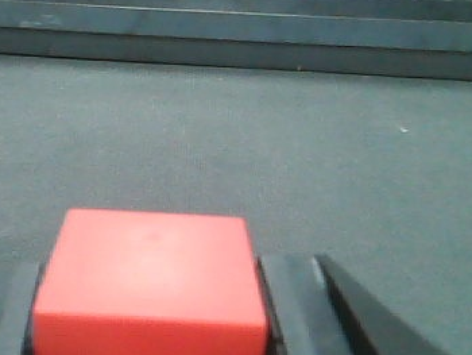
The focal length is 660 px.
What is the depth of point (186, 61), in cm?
91.7
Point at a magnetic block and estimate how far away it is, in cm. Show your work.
Position in the image: (151, 321)
Endpoints: (33, 338), (266, 338)
Apparent size = 266 - 33 = 233 px
Physical size ≈ 3.3 cm
Distance = focal length * physical size / apparent size = 660 * 3.3 / 233 = 9.3 cm
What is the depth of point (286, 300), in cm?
9.9
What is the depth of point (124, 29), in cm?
90.2
